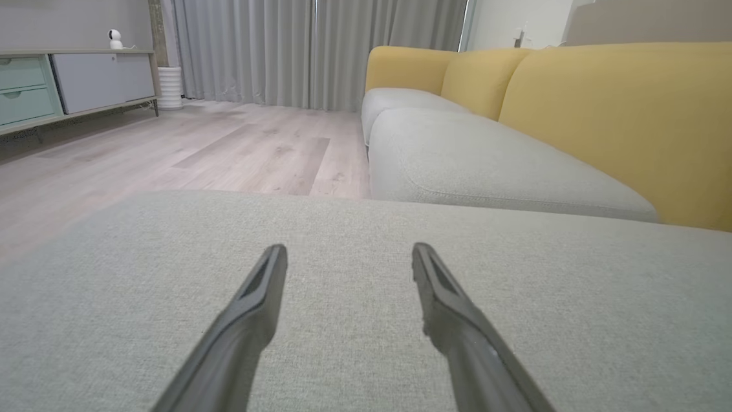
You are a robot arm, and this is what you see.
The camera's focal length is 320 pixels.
Question: How far is the low cabinet at x=32, y=85 from me, looking through this camera, in meters? Just the number.
Answer: 1.45

Question: Camera distance of point x=125, y=116, in meters? Just the number.
Answer: 2.43

Question: camera to point x=372, y=21 distance pls
I need it in meters. Just the number.
Answer: 3.34

Question: Find the depth of point x=201, y=94. I need it in meters. Just the number.
Answer: 3.54

